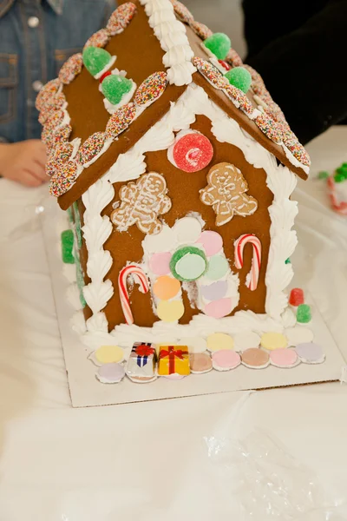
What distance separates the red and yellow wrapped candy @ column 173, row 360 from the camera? 92.9cm
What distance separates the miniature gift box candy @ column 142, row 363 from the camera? 92.4cm
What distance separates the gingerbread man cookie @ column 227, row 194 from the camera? 90.5cm
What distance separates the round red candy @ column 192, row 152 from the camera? 87.6cm
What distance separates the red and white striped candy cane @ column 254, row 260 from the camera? 94.4cm
